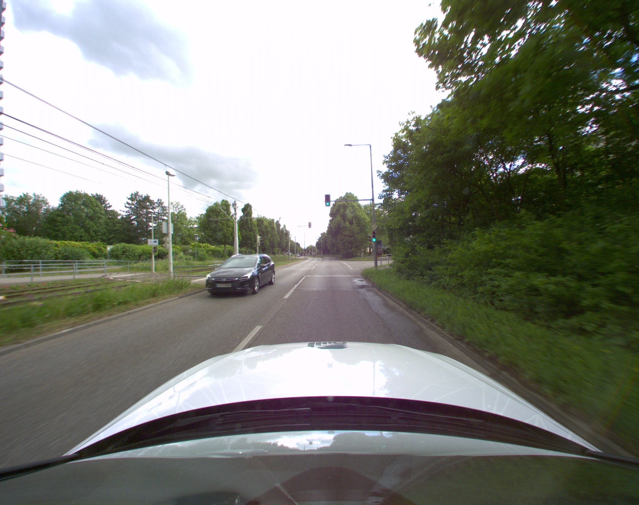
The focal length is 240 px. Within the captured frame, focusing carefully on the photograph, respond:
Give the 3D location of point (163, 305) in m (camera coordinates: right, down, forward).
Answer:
(-4.81, 1.59, 7.16)

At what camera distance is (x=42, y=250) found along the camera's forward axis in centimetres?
1792

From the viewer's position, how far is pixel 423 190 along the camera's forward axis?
9.02 meters

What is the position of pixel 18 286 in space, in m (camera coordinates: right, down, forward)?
(-13.99, 1.62, 10.97)

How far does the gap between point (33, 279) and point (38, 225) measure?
84.7m

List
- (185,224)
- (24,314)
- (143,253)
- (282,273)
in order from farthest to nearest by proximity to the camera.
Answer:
(185,224)
(143,253)
(282,273)
(24,314)

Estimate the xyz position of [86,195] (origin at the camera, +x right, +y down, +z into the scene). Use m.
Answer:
(-67.76, -15.70, 68.19)

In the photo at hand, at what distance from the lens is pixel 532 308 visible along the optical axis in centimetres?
399

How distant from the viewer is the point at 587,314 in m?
3.39

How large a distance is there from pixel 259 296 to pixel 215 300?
1486 millimetres

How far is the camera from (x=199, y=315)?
5848 mm

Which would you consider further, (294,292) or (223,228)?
(223,228)

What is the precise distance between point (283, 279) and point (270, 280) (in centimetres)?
129

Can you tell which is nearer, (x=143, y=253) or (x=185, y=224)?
(x=143, y=253)

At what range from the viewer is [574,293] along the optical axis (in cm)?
361

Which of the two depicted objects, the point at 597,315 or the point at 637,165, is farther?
the point at 637,165

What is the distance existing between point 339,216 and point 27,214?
8775cm

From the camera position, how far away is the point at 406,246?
40.1 feet

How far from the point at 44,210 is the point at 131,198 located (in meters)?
20.5

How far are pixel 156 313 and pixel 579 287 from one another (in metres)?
8.71

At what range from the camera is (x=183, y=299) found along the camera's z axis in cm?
804

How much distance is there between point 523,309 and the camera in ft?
14.4

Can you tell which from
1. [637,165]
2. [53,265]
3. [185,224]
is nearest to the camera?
[637,165]
